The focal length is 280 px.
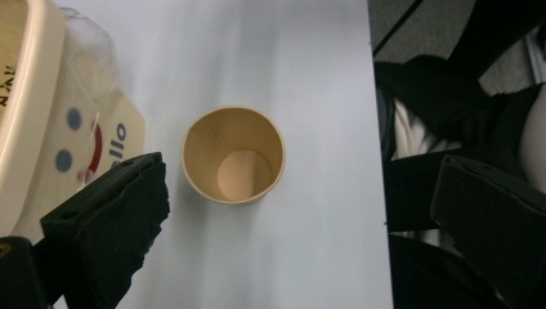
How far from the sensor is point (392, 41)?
1096 millimetres

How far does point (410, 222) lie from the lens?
0.264m

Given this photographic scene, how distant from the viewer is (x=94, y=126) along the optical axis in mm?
196

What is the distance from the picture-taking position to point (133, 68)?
1.012 feet

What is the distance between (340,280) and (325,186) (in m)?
0.085

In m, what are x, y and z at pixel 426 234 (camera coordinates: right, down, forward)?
(0.145, 0.076, 0.262)

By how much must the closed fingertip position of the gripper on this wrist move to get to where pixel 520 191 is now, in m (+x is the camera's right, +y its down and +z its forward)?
(0.050, 0.001, -0.047)

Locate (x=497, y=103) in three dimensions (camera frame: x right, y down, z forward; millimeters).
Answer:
(245, -56, 303)

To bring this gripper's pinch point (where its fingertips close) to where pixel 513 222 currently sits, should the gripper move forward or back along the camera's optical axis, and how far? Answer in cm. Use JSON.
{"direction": "back", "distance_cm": 4.8}

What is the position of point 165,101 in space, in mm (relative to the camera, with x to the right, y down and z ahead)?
(-115, -57, 297)

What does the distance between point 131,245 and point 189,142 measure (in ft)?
0.459

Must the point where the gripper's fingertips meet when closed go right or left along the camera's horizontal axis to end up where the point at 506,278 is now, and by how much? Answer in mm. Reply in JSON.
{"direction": "right", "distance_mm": 47}

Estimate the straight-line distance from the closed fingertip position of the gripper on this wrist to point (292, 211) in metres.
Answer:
0.158

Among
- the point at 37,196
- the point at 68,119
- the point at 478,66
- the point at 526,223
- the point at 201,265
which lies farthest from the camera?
the point at 478,66

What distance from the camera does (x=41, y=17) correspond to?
0.152 meters

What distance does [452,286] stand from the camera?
23.5cm

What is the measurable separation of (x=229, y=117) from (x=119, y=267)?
6.40 inches

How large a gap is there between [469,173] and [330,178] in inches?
7.82

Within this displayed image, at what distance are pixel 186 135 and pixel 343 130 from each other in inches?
6.40

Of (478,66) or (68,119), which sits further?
(478,66)

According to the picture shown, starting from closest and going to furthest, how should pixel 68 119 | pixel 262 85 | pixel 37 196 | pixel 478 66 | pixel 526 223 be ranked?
1. pixel 526 223
2. pixel 37 196
3. pixel 68 119
4. pixel 262 85
5. pixel 478 66

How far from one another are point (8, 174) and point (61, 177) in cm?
3.5

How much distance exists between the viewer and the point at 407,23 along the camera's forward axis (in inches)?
44.33

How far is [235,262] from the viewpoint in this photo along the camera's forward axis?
0.251 metres

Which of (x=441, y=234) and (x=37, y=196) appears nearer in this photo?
(x=37, y=196)

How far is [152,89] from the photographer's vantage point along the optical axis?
11.87 inches
